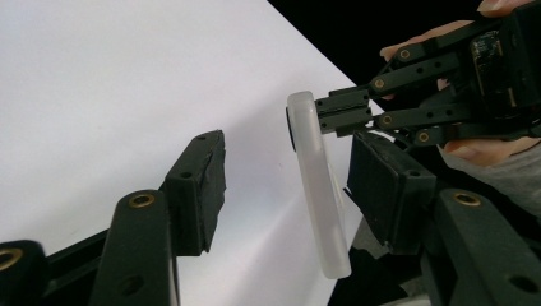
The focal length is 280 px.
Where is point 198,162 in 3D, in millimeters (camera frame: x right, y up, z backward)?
(-22, -3, -84)

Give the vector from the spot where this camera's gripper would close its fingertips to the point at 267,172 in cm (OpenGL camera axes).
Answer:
(-1.3, -2.0, -19.5)

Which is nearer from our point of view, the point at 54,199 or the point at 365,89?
the point at 365,89

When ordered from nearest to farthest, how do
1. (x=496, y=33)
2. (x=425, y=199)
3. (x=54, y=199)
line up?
1. (x=425, y=199)
2. (x=496, y=33)
3. (x=54, y=199)

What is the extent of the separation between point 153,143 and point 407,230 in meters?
0.231

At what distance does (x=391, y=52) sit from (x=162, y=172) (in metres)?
0.205

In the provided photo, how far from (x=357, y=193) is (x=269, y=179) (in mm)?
206

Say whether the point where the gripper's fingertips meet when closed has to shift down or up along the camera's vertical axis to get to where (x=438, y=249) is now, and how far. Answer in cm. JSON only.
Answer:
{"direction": "down", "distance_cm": 2.2}

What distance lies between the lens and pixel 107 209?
0.209m

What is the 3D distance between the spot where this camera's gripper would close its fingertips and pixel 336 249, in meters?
0.040

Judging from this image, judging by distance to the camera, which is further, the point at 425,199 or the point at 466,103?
the point at 466,103

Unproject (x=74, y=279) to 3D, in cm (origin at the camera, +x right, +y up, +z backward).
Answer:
(-4.4, -2.8, -6.1)

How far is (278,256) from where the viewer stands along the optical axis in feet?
0.860

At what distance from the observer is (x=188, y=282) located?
212 mm

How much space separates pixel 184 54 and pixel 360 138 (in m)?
0.293

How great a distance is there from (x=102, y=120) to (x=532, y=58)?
0.950 feet

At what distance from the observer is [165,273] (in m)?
0.050

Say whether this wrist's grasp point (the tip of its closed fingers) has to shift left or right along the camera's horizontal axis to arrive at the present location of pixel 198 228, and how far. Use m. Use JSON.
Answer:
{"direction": "left", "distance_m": 0.030}

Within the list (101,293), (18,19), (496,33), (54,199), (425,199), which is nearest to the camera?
(101,293)

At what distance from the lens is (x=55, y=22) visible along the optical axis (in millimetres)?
266

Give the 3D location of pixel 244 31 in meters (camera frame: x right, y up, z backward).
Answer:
(-0.039, 0.187, -0.423)

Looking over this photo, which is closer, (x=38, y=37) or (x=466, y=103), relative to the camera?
(x=466, y=103)

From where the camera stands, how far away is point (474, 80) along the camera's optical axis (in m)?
0.151

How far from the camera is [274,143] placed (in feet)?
1.100

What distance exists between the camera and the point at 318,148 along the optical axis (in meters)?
0.107

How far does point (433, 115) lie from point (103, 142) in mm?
246

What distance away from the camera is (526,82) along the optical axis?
5.07 inches
